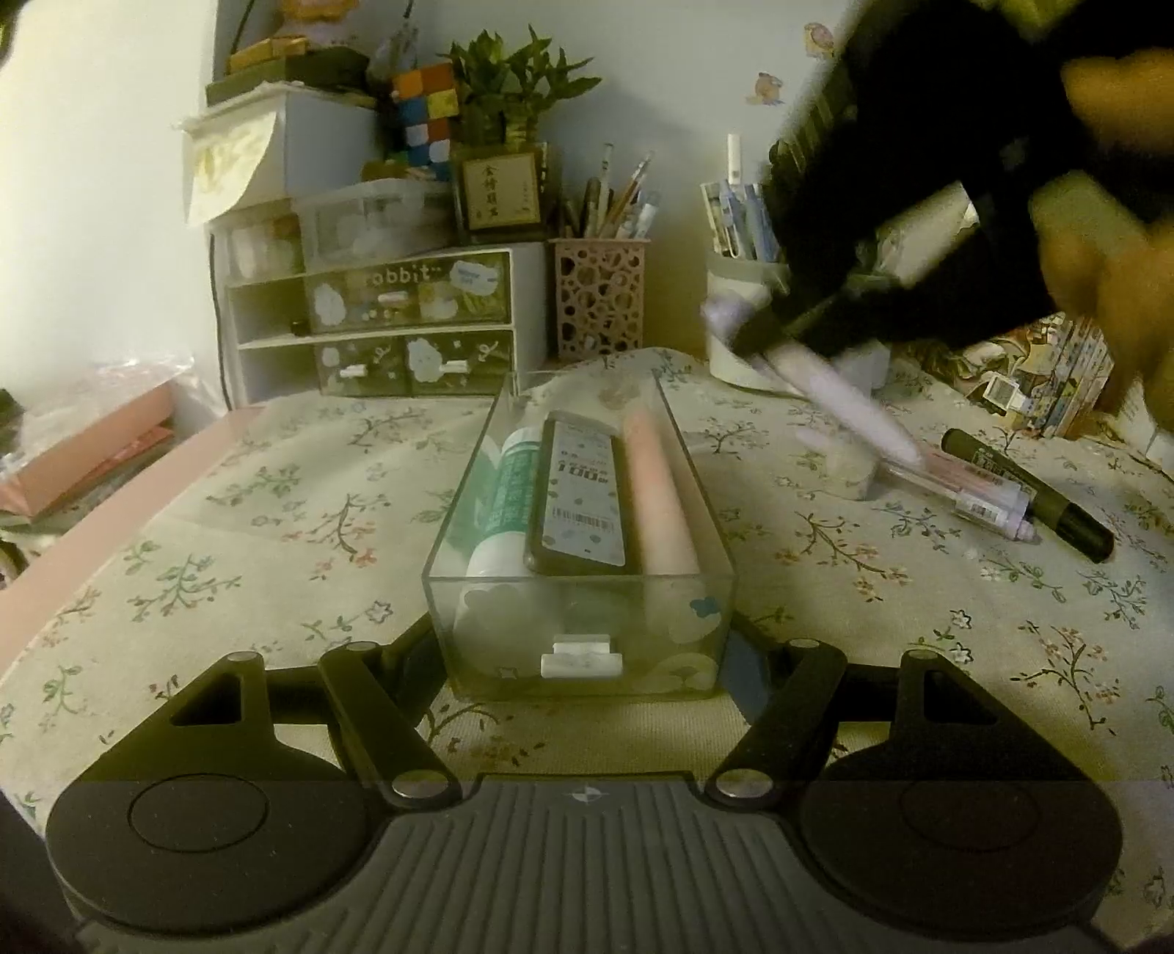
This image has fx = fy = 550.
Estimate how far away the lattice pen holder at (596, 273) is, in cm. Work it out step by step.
Physical size ≈ 6.8 cm
Edge pixels: (556, 300), (644, 300)
Size in the image = 644 − 556 = 88 px
Depth = focal length × physical size ÷ size in the image = 550 × 6.8 ÷ 88 = 42.5 cm
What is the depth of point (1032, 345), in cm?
28.2
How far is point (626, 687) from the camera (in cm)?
13.4
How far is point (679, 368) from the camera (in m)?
0.382
